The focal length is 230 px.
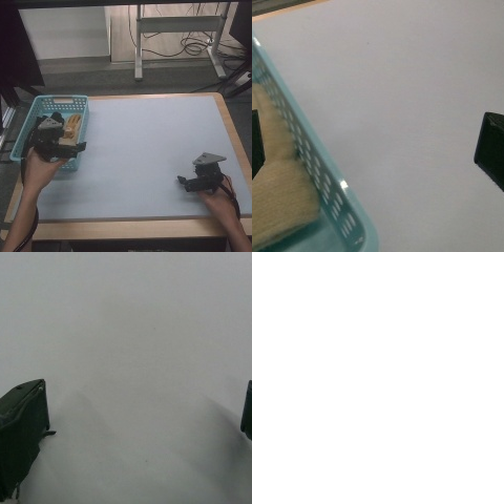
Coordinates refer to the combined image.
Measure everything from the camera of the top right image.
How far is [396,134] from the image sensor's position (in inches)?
10.52

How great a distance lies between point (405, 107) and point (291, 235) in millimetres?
191

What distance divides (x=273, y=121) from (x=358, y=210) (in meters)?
0.11

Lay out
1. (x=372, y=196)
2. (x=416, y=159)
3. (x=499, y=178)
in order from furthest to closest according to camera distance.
1. (x=416, y=159)
2. (x=372, y=196)
3. (x=499, y=178)

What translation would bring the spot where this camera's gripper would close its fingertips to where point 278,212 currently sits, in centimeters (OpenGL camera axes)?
(-7.0, -6.1, -4.6)

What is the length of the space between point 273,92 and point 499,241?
25.0cm

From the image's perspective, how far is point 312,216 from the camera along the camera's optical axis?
0.562 feet

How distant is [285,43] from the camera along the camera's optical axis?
31.7 cm

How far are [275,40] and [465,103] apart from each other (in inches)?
11.06

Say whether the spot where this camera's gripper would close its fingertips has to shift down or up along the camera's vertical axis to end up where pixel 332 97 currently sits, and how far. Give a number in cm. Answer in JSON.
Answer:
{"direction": "up", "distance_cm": 3.8}

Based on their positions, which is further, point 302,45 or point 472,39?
point 472,39

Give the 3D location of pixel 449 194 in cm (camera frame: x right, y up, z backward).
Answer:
(7.2, -7.0, -23.9)

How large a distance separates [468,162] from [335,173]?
0.18m

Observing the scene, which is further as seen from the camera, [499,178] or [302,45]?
[302,45]

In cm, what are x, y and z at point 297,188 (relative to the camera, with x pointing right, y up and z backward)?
(-6.3, -4.9, -17.2)

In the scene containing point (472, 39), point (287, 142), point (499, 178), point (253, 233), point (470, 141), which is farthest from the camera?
point (472, 39)

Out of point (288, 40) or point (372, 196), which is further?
point (288, 40)

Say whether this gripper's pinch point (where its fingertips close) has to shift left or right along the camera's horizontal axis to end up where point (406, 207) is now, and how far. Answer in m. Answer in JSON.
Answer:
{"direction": "right", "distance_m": 0.029}

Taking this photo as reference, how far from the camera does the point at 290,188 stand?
168 mm

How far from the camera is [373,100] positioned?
0.949ft

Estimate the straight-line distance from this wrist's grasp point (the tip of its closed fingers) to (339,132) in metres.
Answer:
0.15

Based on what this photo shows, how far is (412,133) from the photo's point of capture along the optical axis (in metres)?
0.27

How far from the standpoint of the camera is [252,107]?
0.19 meters

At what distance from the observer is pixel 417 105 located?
0.978ft

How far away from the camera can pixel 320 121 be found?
257 millimetres

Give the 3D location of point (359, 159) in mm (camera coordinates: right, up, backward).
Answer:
(-20, -35, -240)

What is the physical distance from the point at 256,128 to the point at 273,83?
0.11m
